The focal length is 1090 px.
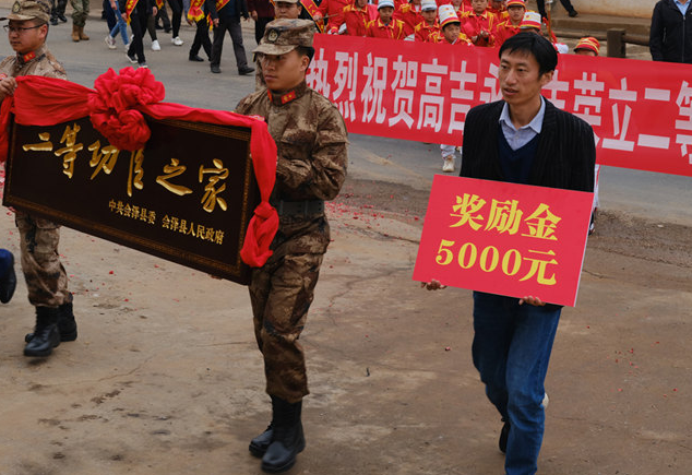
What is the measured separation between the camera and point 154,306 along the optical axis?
23.4 ft

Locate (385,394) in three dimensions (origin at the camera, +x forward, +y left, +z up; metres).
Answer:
(5.87, -0.21, -0.84)

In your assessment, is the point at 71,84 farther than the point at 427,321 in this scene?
No

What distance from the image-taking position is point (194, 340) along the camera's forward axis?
6.56 m

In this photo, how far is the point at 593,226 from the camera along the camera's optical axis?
9801 mm

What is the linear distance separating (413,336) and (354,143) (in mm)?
6444

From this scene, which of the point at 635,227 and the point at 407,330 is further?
the point at 635,227

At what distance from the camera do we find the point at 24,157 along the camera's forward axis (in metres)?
5.77

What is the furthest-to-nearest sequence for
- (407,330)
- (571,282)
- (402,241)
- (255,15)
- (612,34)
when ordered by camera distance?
(255,15) → (612,34) → (402,241) → (407,330) → (571,282)

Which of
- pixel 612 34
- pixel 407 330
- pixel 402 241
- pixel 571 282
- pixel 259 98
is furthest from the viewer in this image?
pixel 612 34

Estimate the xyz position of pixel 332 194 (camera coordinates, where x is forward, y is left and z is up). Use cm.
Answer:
(489, 6, 19)

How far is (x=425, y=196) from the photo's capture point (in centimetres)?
1074

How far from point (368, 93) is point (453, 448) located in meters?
6.39

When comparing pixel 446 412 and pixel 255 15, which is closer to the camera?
pixel 446 412

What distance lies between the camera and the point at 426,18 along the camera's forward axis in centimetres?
1331

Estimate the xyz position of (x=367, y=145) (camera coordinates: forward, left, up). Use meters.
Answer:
(12.80, -0.25, 1.08)

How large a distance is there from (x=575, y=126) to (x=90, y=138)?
7.94 feet

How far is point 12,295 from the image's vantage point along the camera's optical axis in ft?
22.5

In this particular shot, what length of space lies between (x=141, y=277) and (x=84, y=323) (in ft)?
3.22

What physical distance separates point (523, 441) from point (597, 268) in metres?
4.21

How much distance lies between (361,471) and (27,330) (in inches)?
102

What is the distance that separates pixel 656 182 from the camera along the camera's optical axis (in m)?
11.4

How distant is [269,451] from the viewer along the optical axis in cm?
493
